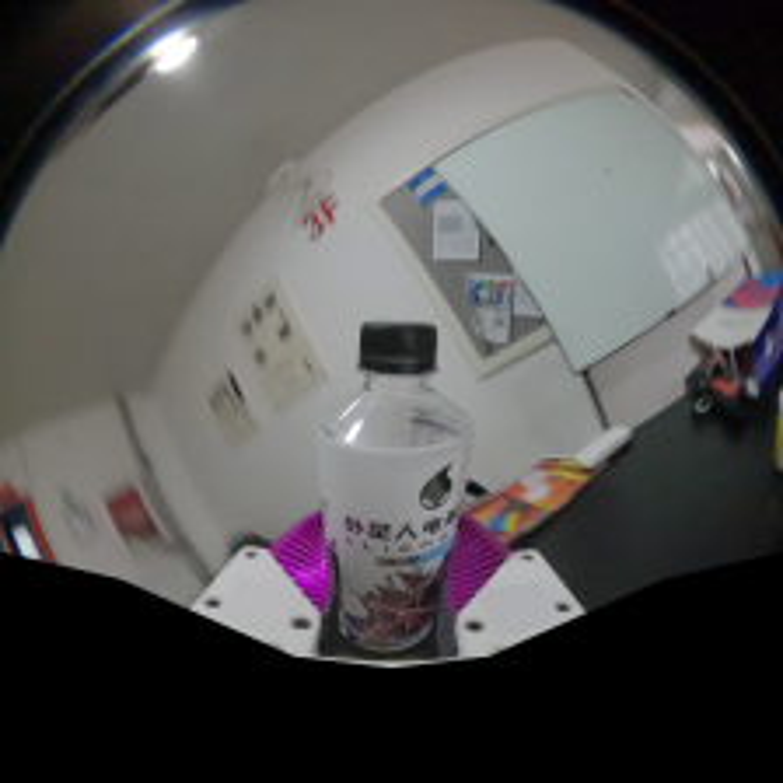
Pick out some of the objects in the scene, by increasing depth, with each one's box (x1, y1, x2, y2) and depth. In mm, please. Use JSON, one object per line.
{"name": "white paper sheet", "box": [514, 276, 542, 318], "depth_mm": 1195}
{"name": "white paper sheet", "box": [433, 199, 479, 262], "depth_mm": 1238}
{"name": "white paper sheet", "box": [465, 273, 514, 346], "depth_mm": 1247}
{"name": "gray bulletin board", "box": [381, 182, 552, 378], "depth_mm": 1308}

